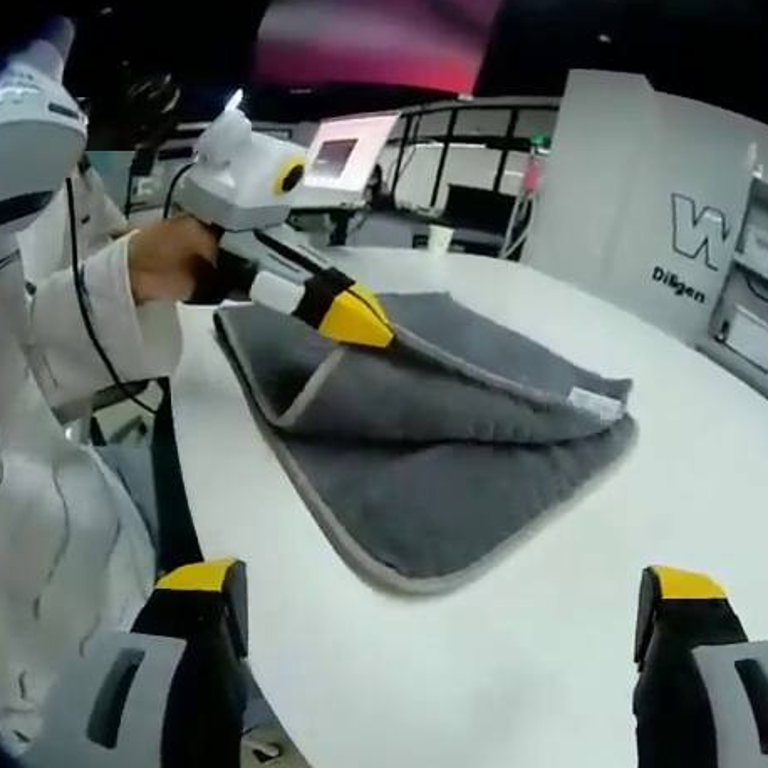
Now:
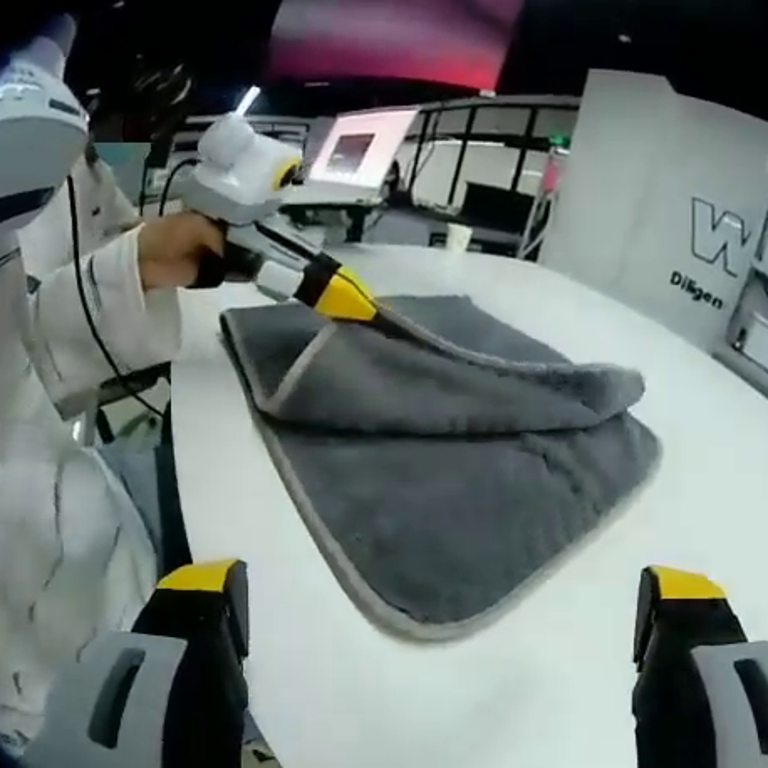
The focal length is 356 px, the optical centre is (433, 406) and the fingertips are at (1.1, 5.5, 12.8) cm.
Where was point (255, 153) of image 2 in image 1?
[254, 150]
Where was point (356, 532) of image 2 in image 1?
[368, 531]
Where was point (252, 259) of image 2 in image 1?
[248, 269]
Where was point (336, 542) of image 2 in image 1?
[346, 535]
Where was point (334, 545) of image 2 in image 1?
[344, 539]
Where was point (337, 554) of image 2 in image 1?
[348, 547]
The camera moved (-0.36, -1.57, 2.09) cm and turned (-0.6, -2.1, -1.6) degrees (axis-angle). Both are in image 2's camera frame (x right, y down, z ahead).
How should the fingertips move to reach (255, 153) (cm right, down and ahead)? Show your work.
Match in image 1: (254, 150)
Lens distortion: too large to triangulate
Depth ≈ 17.3 cm
Right of the camera ≈ -12.1 cm
Down from the camera ≈ -17.2 cm
Offset = (right, down, depth) − fingertips = (-12.1, -17.2, 17.3) − (1.1, 5.5, 12.8) = (-13.2, -22.7, 4.5) cm
Between the fingers? no
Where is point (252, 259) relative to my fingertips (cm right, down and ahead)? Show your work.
Match in image 1: (248, 269)
Lens distortion: too large to triangulate
Depth ≈ 21.6 cm
Right of the camera ≈ -13.0 cm
Down from the camera ≈ -10.6 cm
Offset = (right, down, depth) − fingertips = (-13.0, -10.6, 21.6) − (1.1, 5.5, 12.8) = (-14.1, -16.1, 8.8) cm
Between the fingers? no
